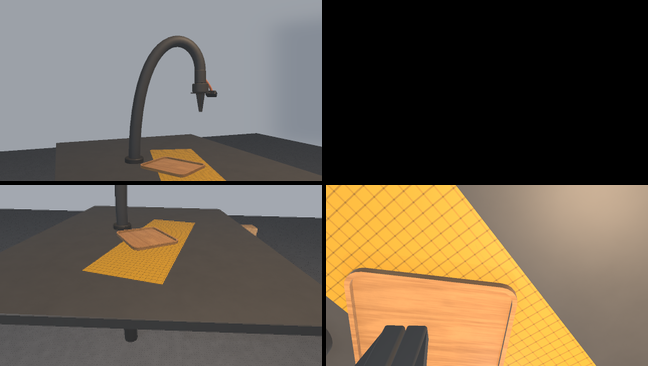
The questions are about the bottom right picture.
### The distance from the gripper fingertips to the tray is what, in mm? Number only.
274

